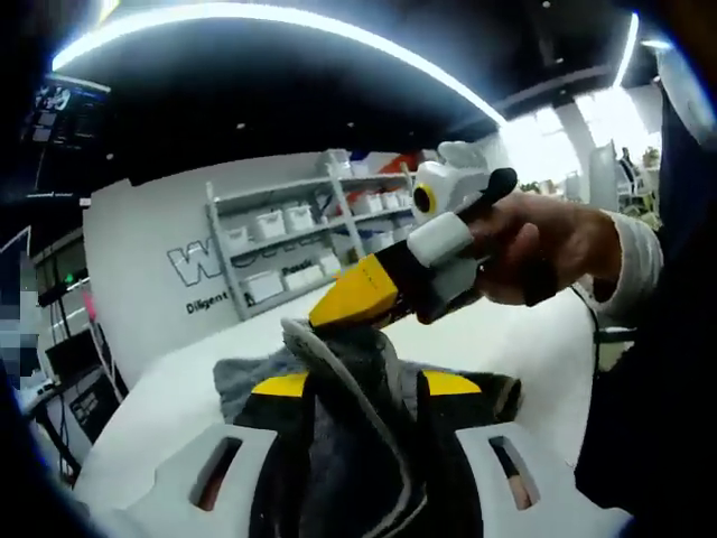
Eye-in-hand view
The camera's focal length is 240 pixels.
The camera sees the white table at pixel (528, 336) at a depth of 193 millimeters.
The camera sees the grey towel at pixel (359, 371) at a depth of 103 millimeters.
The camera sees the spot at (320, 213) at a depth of 3352 millimeters.
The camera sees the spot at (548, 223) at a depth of 125 millimeters.
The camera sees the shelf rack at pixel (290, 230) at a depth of 2431 millimeters.
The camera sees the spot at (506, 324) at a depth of 237 millimeters.
